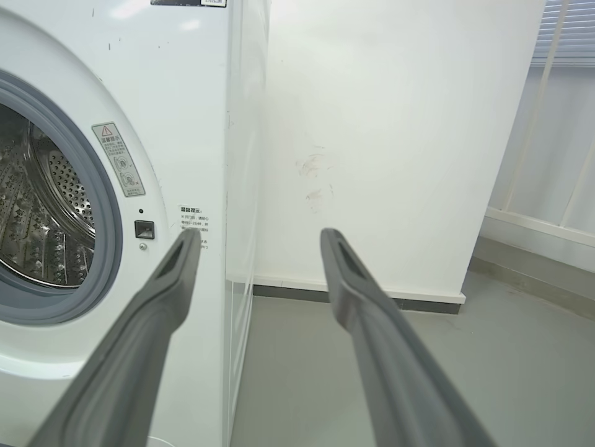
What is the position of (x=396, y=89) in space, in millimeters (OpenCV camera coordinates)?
(268, -368, 871)

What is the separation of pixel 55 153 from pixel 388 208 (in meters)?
0.930

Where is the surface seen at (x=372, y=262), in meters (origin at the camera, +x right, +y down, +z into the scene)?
(0.242, 0.126, 1.047)

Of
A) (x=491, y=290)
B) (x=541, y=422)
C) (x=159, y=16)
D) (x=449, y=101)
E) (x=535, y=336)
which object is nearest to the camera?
(x=159, y=16)

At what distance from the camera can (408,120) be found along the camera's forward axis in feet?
2.955

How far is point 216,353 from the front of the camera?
38.8 cm

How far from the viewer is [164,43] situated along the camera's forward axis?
0.259 meters

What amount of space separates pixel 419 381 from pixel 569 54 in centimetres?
165.8

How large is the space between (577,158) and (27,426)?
1.901m

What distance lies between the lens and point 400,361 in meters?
0.069

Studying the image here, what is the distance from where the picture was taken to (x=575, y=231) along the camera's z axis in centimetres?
136.2

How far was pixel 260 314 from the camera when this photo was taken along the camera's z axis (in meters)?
0.989

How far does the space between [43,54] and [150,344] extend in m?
0.356

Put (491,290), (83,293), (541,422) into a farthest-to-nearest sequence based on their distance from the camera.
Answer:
1. (491,290)
2. (541,422)
3. (83,293)

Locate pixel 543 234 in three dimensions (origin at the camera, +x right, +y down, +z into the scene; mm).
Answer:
(1069, 47, 1452)

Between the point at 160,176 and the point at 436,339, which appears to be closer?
the point at 160,176

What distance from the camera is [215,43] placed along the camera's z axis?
26.2 cm

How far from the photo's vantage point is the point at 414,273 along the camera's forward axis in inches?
41.92

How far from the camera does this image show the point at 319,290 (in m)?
1.066

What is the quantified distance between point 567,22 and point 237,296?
1.562 meters

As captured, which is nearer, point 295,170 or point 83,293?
point 83,293

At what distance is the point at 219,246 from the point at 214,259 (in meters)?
0.017

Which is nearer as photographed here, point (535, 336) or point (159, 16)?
point (159, 16)
